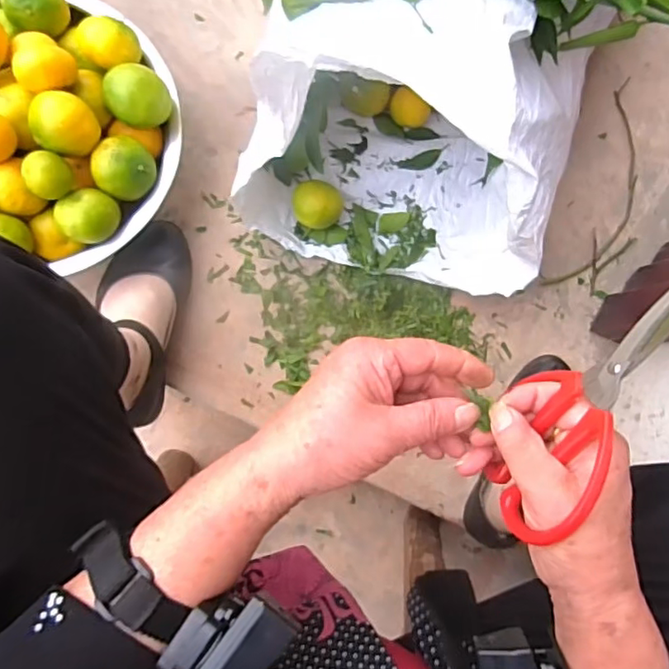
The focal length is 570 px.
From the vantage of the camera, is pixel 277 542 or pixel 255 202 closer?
pixel 255 202

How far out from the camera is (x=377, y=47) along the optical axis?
0.446 meters

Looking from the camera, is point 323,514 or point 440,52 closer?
point 440,52

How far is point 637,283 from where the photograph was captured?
72.4cm

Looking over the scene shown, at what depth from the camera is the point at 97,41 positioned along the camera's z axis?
0.603m

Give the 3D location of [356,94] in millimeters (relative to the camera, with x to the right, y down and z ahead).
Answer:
(30, -301, 700)

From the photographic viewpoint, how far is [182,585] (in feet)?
0.953

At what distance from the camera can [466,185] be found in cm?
73.2

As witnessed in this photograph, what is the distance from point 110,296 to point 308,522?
0.401 meters

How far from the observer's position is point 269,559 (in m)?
0.453

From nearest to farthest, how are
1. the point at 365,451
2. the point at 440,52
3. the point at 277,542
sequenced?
the point at 365,451, the point at 440,52, the point at 277,542

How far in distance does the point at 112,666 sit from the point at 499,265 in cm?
53.9

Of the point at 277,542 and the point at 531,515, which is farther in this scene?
the point at 277,542

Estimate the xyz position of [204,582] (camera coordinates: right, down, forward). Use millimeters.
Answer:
(-62, 120, 293)

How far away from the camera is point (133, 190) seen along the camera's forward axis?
626 mm

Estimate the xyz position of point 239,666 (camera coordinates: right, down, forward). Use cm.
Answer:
(-4.3, 15.6, 28.4)

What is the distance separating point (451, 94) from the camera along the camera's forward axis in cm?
45.5

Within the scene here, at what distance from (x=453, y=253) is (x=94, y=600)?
21.61 inches

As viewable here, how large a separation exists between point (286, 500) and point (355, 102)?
56.0 centimetres

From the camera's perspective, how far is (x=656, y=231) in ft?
2.463

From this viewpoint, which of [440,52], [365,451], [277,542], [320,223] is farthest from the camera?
[277,542]

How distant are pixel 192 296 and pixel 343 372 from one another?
45.8cm

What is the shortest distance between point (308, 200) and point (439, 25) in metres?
0.277
